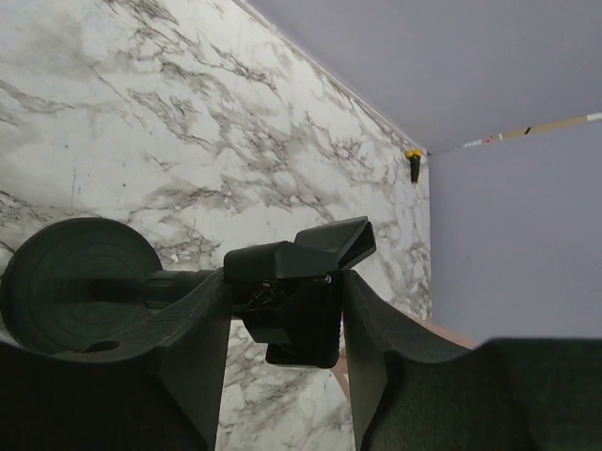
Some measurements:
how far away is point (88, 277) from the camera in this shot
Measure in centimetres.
About 26.5 cm.
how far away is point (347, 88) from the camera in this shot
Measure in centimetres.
About 61.3 cm.
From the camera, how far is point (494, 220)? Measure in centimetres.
Looks like 80.1 cm.
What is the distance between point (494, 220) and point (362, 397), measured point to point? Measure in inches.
About 32.1 in, straight-line.
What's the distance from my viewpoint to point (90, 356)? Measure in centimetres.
It's about 6.3 cm away.
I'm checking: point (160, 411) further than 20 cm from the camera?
nope
